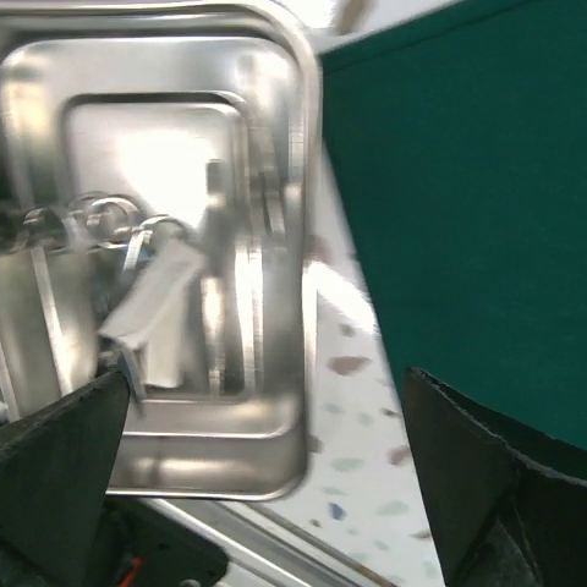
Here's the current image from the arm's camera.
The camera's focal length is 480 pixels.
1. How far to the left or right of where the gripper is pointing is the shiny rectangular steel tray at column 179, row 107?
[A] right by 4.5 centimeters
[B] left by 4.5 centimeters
B
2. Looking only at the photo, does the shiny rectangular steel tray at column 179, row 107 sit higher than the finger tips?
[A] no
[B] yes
B
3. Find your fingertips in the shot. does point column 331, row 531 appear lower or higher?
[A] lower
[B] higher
A
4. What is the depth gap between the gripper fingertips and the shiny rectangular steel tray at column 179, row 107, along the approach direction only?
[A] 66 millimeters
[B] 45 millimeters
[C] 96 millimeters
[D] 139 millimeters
D
